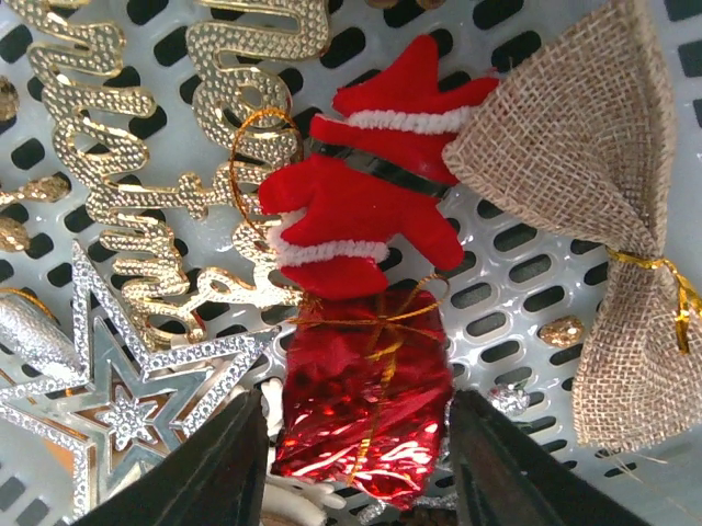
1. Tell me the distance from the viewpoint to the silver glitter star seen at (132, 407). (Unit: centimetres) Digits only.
11.4
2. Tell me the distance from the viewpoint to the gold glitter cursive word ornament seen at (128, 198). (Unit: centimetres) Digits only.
10.2
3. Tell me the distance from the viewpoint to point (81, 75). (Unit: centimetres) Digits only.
9.2
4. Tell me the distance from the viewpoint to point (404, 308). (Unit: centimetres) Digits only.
9.4
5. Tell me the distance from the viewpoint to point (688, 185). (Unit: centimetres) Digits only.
8.7
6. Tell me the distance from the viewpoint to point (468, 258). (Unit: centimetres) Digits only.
10.7
